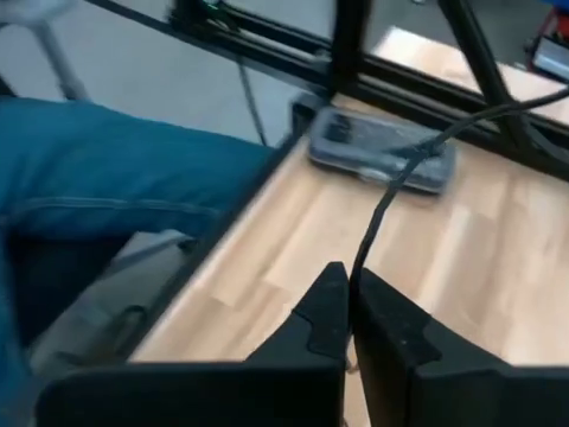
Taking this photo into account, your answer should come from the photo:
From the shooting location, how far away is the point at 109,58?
67.37 inches

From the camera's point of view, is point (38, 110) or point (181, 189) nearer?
point (181, 189)

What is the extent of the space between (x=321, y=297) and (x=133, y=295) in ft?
3.619

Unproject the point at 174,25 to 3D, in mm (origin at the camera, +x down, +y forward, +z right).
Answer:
(-267, 556, -155)

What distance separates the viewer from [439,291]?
34.0 centimetres

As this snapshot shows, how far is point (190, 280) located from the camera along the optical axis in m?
0.350

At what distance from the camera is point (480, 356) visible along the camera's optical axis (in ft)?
0.190

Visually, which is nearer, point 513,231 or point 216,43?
point 513,231

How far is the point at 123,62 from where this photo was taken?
1696mm

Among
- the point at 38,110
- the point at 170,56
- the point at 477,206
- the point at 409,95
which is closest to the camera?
the point at 477,206

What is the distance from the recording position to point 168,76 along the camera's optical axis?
5.405 feet

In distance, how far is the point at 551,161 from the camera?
0.405 m

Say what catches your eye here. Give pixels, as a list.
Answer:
- thin black cord [383, 205]

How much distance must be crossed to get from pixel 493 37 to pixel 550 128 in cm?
178.3

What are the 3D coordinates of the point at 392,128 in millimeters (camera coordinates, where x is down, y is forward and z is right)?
(-94, 418, 121)

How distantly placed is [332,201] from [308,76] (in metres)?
0.192

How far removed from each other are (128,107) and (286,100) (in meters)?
0.616

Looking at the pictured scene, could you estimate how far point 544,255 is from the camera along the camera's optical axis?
359 mm
